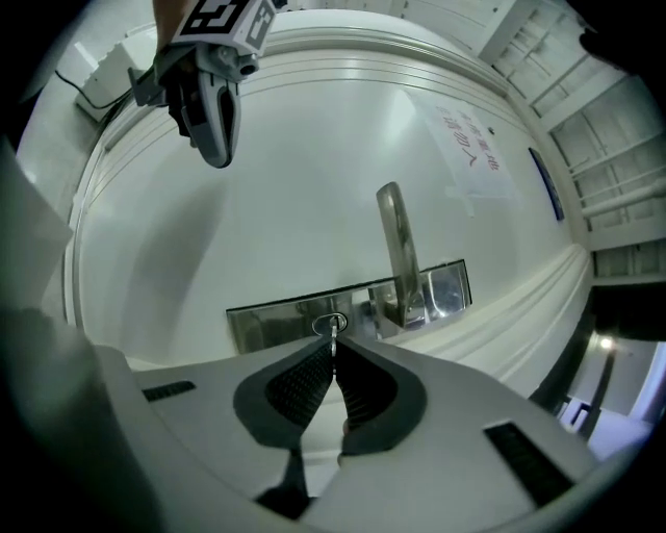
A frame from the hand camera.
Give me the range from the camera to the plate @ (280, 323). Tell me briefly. It's about 17.7 centimetres away.
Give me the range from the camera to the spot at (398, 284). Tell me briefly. It's about 13.4 centimetres away.
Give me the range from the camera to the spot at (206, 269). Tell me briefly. It's about 18.6 centimetres away.
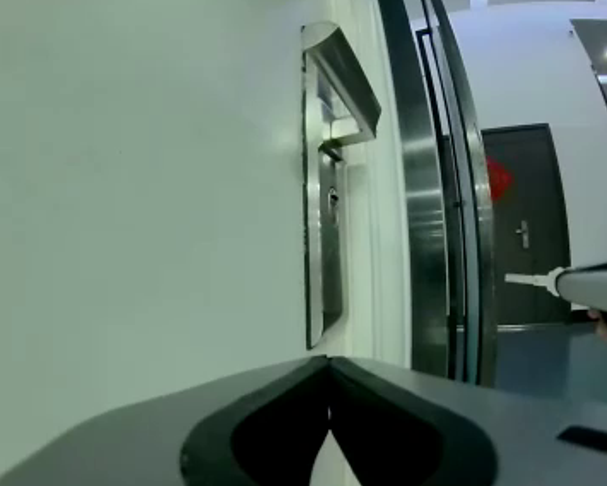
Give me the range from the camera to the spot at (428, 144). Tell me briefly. It's about 53.4 centimetres away.
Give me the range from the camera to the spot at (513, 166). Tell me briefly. It's about 233.9 centimetres away.
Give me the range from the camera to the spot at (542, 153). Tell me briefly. It's about 216.8 centimetres away.
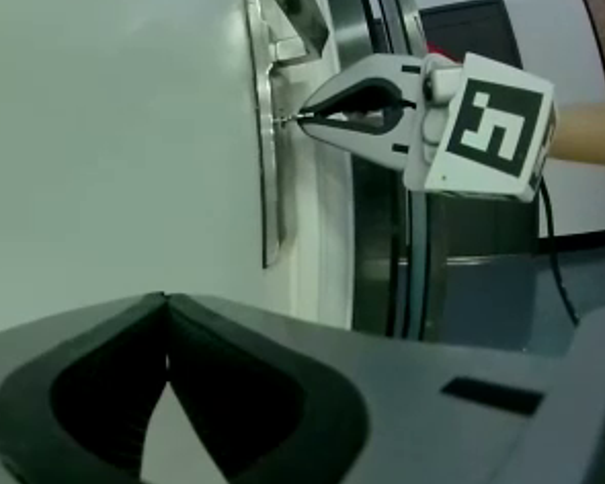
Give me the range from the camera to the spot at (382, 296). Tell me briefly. It's about 71.3 centimetres away.
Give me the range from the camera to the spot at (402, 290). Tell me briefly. It's about 72.5 centimetres away.
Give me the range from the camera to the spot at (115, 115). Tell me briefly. It's about 11.0 centimetres away.
